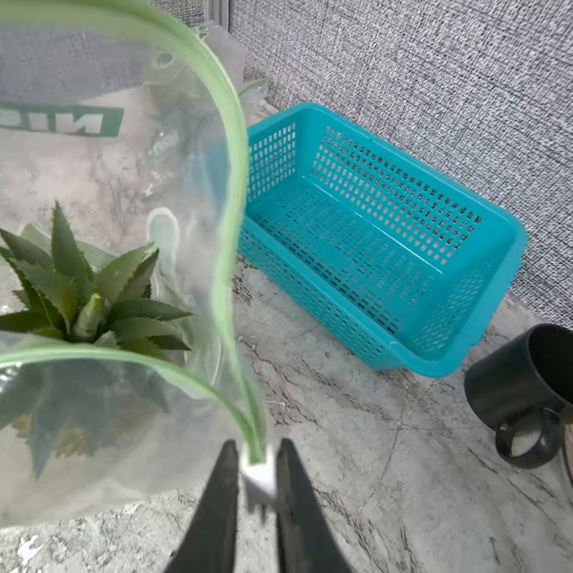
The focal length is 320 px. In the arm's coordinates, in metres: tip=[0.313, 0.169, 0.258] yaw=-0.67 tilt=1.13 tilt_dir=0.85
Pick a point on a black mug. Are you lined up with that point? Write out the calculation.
Black mug: at (528, 390)
Going straight down, the gripper lands at: (260, 461)
Error right in the picture ≈ 0.273 m
Error up in the picture ≈ 0.091 m
Picture right, in the arm's axes = (cos(yaw), sin(yaw)) = (cos(-0.67), sin(-0.67)) = (0.784, -0.621)
Picture up, in the arm's axes = (-sin(yaw), cos(yaw)) = (0.621, 0.784)
Move = error right * picture right + error up * picture up = 0.273 * (0.784, -0.621) + 0.091 * (0.621, 0.784) = (0.271, -0.098) m
New position = tip + move = (0.313, 0.169) + (0.271, -0.098) = (0.584, 0.071) m
Distance to move = sqrt(0.271^2 + (-0.098)^2) = 0.288 m
Lined up (within 0.02 m)? 0.288 >= 0.02, so no
